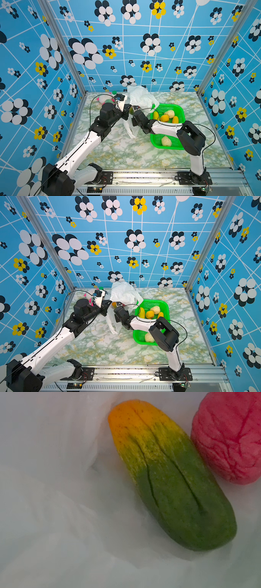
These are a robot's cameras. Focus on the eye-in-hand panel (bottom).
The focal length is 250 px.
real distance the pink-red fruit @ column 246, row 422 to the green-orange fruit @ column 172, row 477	2 inches
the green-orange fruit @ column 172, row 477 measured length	5 inches
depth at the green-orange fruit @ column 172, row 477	7 inches
